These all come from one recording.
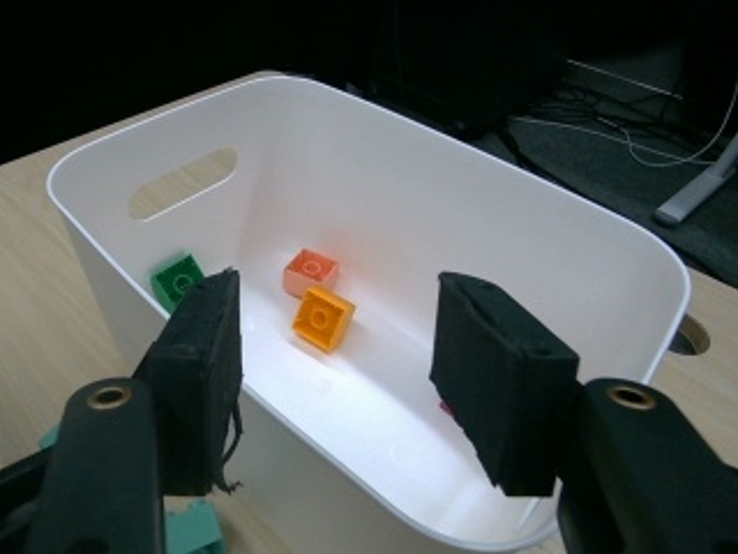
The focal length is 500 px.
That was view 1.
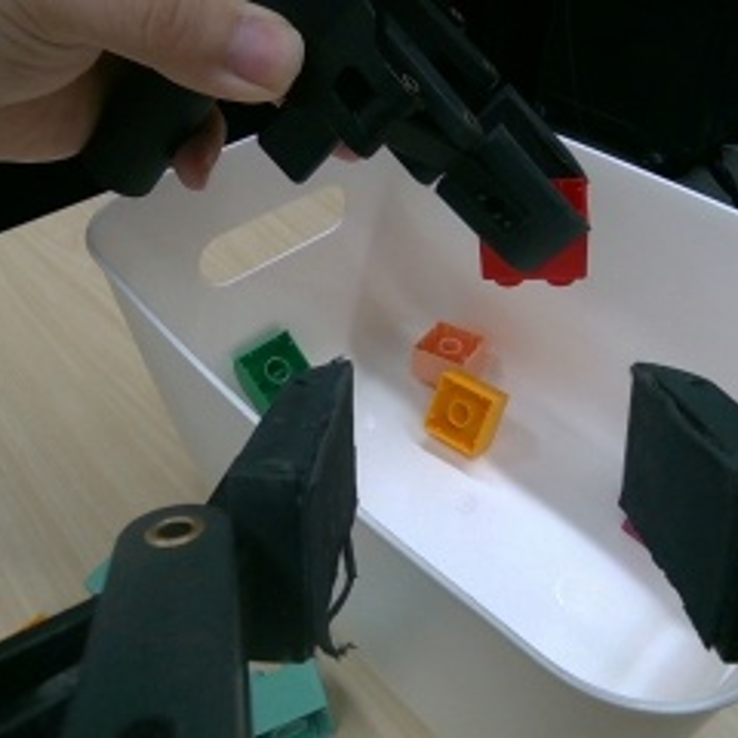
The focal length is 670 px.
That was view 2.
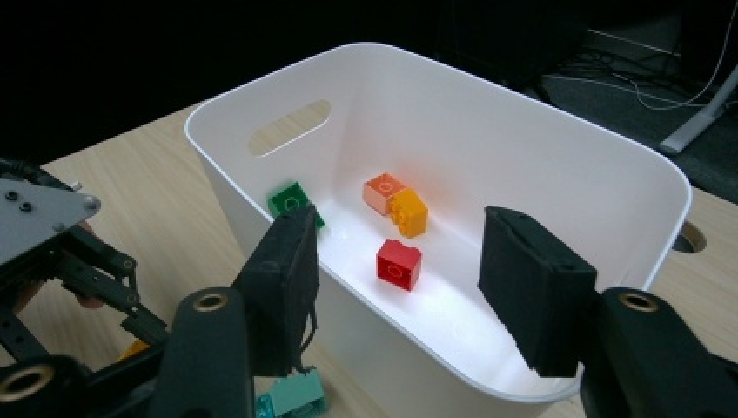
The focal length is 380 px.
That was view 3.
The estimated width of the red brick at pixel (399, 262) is 36 mm.
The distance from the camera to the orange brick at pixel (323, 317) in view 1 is 341 mm.
